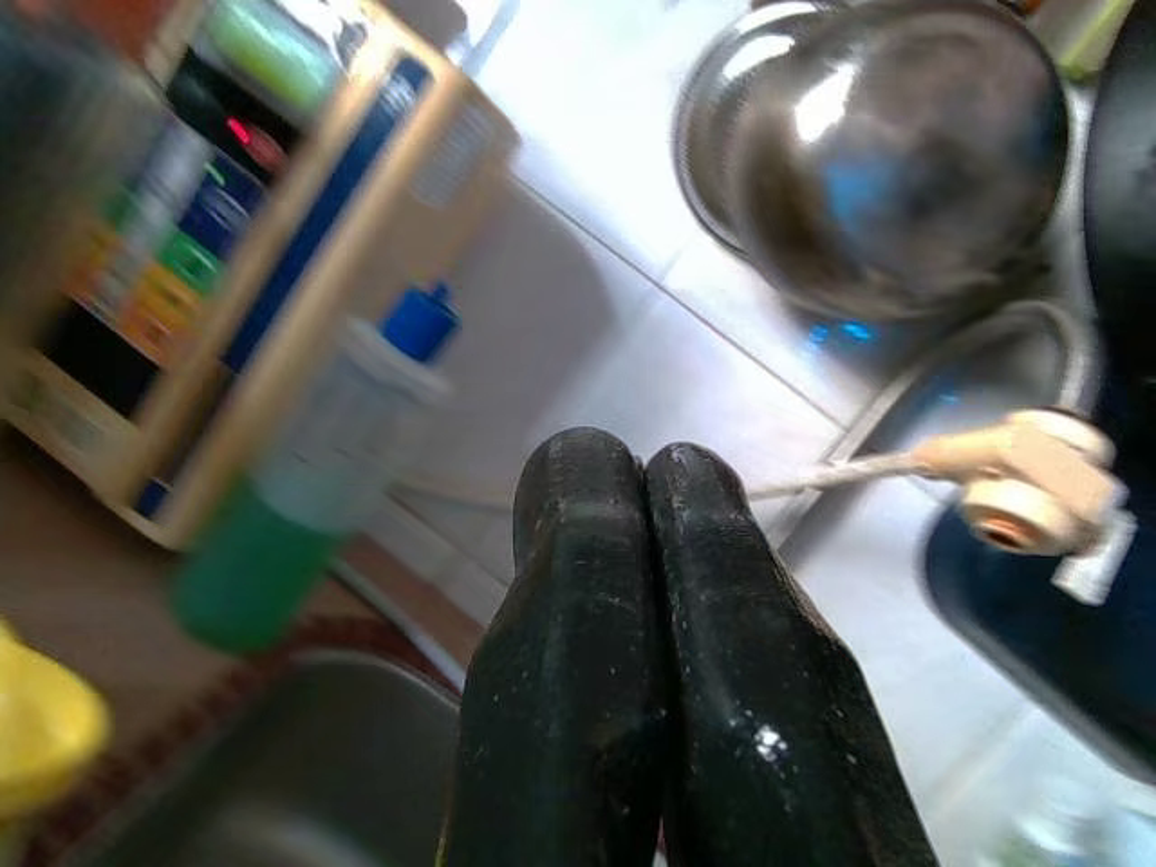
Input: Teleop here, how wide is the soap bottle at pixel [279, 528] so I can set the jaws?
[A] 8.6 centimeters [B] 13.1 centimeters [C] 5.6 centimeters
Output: C
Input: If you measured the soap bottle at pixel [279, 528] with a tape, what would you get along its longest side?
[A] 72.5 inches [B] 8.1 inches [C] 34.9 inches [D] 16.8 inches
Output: B
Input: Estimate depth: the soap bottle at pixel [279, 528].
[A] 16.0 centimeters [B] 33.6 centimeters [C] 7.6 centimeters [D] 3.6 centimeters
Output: B
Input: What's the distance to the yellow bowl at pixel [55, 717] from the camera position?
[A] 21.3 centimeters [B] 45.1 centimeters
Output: A
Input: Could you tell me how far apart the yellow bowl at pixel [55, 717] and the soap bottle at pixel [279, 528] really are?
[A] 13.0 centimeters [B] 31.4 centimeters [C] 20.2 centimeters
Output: A
